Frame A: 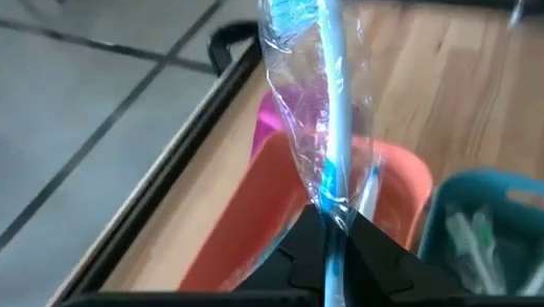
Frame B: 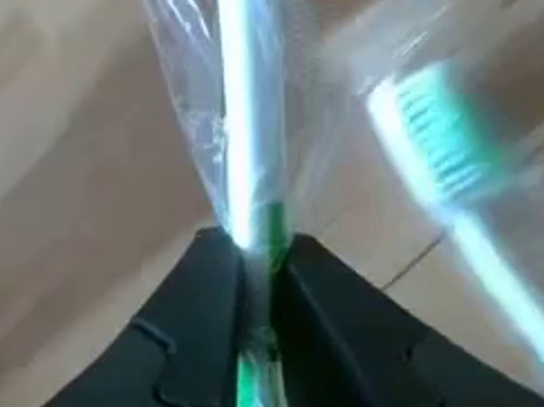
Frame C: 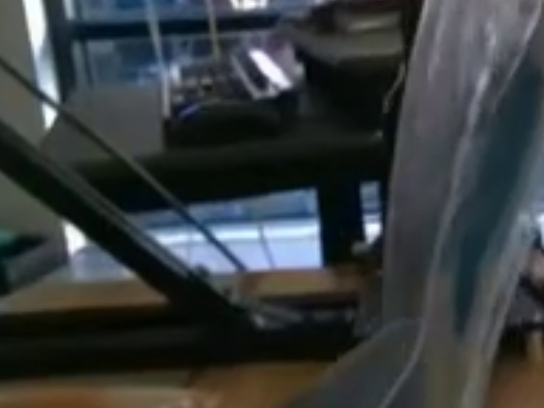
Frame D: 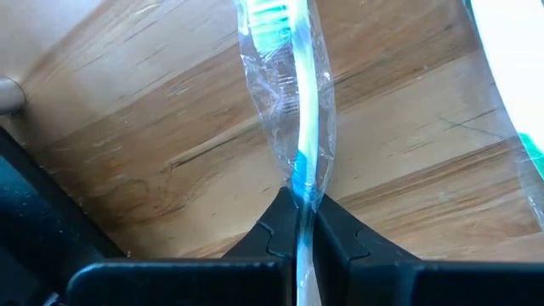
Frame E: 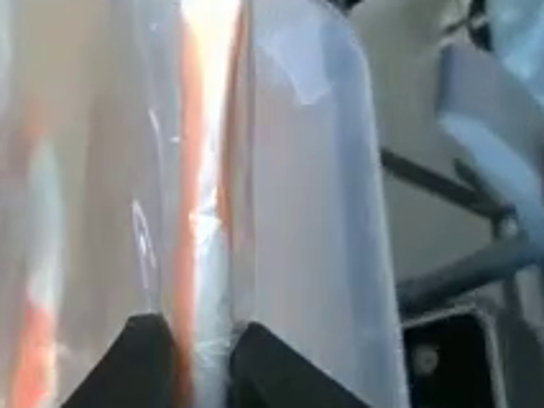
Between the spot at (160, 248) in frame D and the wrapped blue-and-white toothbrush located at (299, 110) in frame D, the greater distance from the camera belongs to the spot at (160, 248) in frame D.
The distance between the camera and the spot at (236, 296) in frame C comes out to 65 centimetres.
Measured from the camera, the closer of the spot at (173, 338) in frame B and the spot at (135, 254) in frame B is the spot at (173, 338) in frame B.
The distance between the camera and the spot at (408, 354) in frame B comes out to 7 centimetres.
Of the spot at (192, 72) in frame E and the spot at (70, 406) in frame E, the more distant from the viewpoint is the spot at (192, 72) in frame E.
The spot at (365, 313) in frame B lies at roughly 8 centimetres from the camera.
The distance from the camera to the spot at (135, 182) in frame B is 17 centimetres.
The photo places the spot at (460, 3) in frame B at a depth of 16 centimetres.
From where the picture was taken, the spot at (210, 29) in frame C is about 346 centimetres away.
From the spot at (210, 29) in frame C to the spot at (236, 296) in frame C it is 291 centimetres.
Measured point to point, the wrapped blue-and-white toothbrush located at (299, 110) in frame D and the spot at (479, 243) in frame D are 9 centimetres apart.
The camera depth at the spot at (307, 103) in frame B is 17 centimetres.
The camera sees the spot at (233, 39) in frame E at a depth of 11 centimetres.
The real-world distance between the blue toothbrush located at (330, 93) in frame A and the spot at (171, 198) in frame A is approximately 34 centimetres.
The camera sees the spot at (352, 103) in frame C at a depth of 111 centimetres.
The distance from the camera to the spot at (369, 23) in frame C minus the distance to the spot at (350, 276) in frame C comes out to 51 centimetres.
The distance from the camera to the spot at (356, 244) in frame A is 8 centimetres.
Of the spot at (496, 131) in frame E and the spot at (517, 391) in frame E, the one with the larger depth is the spot at (496, 131) in frame E.
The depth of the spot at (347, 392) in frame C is 8 centimetres.
